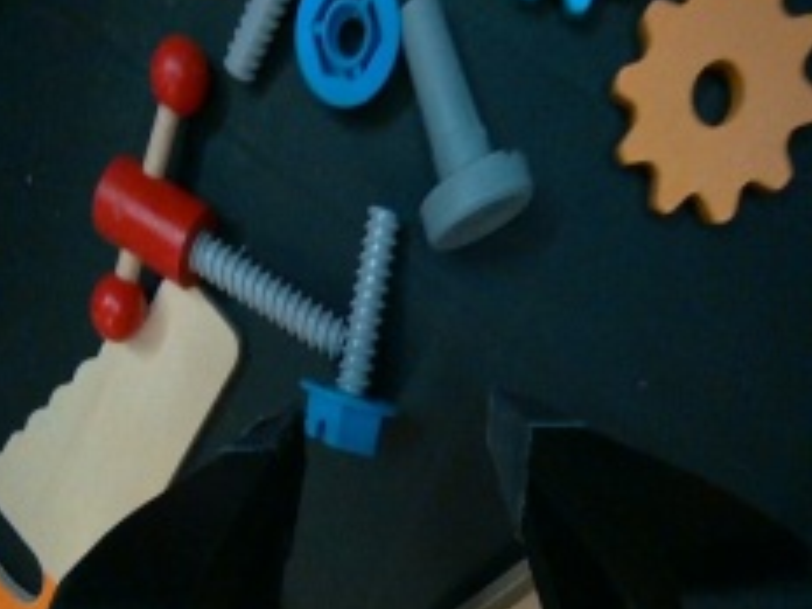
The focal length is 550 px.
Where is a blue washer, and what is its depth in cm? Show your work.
Pixel: (351, 19)
Edges: (295, 31), (400, 31)
Span in pixels = 400 - 295 = 105 px
Actual span ≈ 3.4 cm
Distance from the camera = focal length · actual span / span in pixels = 550 · 3.4 / 105 = 17.8 cm
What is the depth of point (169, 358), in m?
0.211
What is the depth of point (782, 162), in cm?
14.9
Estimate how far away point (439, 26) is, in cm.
16.2
